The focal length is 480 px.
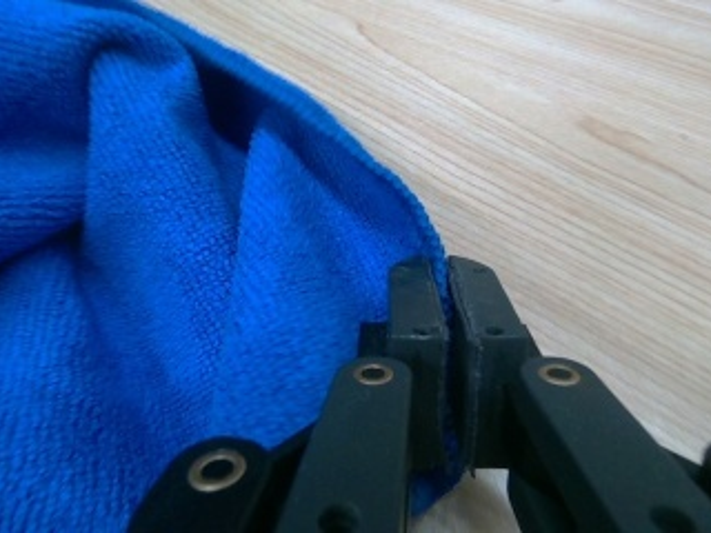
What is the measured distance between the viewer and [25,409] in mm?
95

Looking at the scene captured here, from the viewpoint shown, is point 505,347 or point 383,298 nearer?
point 505,347

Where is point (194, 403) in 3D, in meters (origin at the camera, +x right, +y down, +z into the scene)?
(-0.030, 0.026, 0.094)

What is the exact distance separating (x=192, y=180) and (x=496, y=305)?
2.70 inches

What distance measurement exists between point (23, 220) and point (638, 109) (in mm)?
167

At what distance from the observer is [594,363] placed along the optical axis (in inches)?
4.28

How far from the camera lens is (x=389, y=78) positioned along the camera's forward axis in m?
0.165

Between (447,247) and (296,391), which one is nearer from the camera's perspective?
(296,391)

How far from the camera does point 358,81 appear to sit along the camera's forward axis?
16.6cm

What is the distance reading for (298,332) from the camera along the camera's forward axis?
0.304 feet

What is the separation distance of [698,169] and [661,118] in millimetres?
21

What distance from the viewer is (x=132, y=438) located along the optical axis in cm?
9.5

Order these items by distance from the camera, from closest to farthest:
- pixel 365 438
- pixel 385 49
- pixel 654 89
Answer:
pixel 365 438 → pixel 654 89 → pixel 385 49

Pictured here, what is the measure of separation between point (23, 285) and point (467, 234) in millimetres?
106

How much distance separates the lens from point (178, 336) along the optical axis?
98 mm

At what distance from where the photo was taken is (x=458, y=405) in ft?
0.268

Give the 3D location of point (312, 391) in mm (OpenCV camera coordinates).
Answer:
(-7, 22, 87)

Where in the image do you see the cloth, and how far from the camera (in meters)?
(125, 256), 0.106 meters
